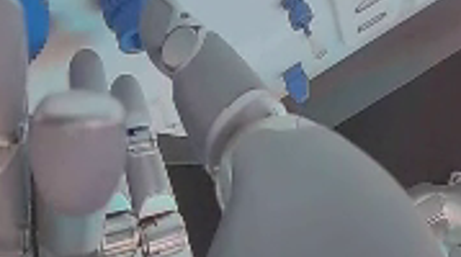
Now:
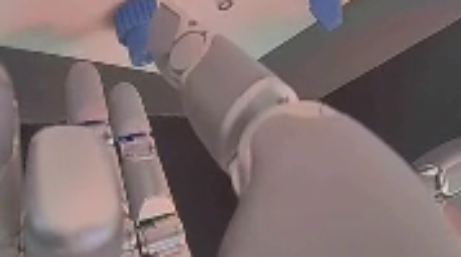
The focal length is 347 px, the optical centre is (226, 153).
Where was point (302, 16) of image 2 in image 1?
[279, 90]
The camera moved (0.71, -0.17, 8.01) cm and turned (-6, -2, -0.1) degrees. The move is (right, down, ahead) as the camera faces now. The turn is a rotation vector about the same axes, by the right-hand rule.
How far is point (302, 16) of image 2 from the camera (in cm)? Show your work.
In image 1: (279, 90)
Lens distortion: too large to triangulate
Depth ≈ 25.1 cm
